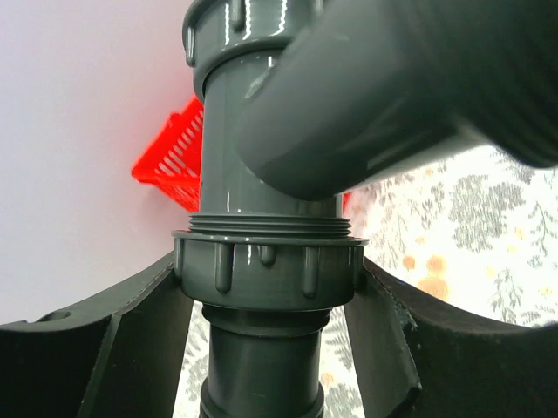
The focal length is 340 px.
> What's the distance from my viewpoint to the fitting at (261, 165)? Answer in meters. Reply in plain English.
The camera sees the fitting at (261, 165) at a depth of 0.098 m.
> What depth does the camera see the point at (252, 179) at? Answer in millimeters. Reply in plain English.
In this image, the depth of the point at (252, 179) is roughly 102 mm.
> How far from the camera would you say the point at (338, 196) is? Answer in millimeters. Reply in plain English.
In this image, the depth of the point at (338, 196) is roughly 113 mm.
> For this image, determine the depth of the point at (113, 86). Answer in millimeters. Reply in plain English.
The camera is separated from the point at (113, 86) by 588 mm.
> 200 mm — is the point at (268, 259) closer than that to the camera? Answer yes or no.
Yes
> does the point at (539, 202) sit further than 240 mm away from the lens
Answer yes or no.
Yes
